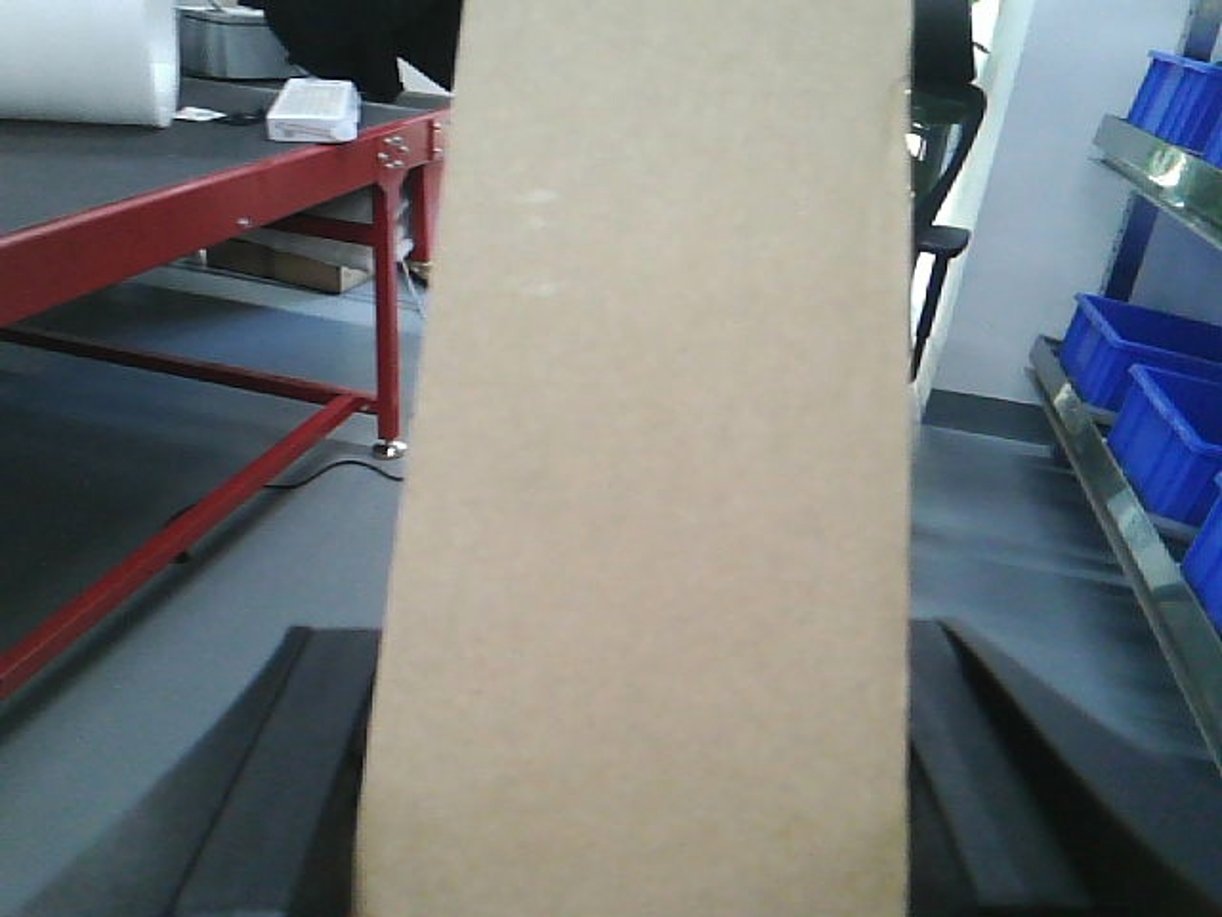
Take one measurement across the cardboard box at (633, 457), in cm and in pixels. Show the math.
True size ≈ 4.3 cm
Opposite edges: (411, 457), (910, 459)
Size in pixels = sqrt((910 - 411)^2 + (459 - 457)^2) = 499 px
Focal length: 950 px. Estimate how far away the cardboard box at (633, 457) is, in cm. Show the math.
Distance = focal length * true size / size in pixels = 950 * 4.3 / 499 = 8.2 cm
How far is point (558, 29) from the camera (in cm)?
8.9
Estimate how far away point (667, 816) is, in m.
0.078
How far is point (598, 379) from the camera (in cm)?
8.3
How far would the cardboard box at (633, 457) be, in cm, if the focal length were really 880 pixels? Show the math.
Distance = focal length * true size / size in pixels = 880 * 4.3 / 499 = 7.6 cm
